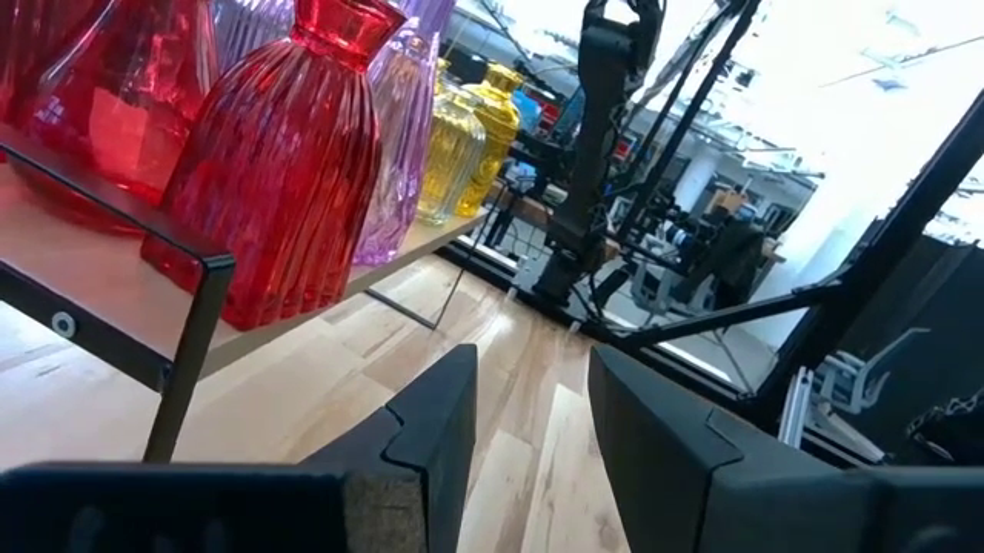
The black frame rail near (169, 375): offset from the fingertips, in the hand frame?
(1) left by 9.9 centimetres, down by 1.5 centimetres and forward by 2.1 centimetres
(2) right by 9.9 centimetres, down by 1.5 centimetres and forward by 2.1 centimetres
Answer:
1
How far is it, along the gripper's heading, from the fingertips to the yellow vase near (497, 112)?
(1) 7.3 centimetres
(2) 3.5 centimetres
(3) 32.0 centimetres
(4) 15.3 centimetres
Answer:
3
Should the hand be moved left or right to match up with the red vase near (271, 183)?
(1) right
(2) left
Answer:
2
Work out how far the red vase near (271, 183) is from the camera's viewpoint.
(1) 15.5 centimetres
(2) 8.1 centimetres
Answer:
1
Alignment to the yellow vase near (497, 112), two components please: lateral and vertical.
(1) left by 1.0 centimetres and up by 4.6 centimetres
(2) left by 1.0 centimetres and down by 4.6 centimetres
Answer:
1
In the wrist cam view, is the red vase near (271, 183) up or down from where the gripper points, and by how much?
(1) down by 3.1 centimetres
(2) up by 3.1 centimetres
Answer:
2
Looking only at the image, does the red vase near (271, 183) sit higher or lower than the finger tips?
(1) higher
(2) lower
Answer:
1
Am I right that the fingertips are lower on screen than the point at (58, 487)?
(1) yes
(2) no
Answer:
2
